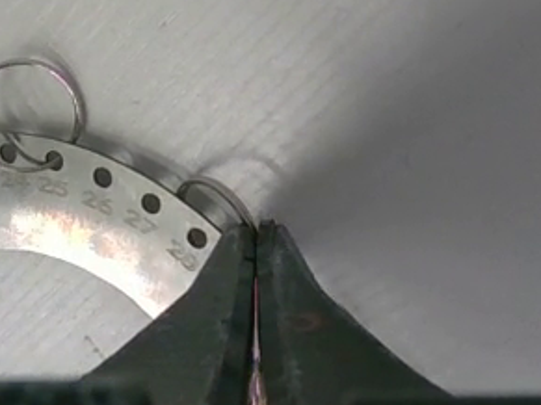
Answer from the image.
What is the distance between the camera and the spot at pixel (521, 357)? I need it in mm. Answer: 152mm.
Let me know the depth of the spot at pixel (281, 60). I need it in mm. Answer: 145mm.
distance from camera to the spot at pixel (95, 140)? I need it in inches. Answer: 6.5in.
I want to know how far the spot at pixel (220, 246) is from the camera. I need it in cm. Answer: 12.8cm.
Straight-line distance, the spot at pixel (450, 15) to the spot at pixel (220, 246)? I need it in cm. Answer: 5.4cm.
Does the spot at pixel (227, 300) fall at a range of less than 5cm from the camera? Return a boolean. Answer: False
